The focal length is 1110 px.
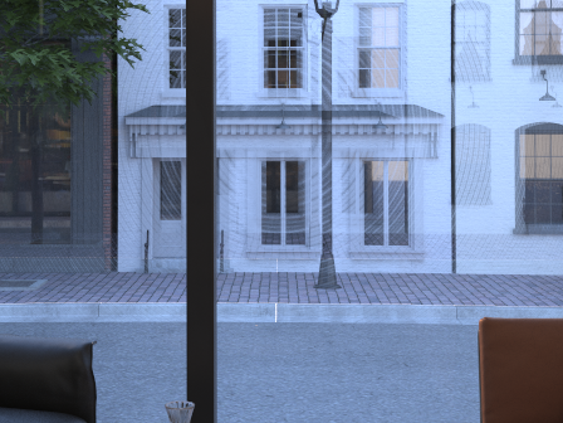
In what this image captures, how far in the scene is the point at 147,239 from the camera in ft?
14.0

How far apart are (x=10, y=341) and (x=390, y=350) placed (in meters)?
1.41

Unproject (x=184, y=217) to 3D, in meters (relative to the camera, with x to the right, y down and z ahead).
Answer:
(-0.37, 0.02, 4.26)

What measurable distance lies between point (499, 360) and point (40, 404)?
1598mm

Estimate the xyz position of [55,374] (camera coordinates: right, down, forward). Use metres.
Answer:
(-0.78, 0.56, 3.88)

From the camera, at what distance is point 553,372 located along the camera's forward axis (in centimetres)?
394

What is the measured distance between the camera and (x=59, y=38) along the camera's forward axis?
4.21 m

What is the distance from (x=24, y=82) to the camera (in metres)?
4.22

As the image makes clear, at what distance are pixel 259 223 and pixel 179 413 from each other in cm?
132

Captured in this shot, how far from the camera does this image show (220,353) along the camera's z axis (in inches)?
169

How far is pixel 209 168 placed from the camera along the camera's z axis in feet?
13.3

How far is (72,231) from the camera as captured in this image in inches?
168

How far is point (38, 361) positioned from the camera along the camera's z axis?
3.90m

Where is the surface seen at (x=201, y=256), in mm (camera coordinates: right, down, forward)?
(-292, 161, 4068)

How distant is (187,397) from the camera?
13.5 feet
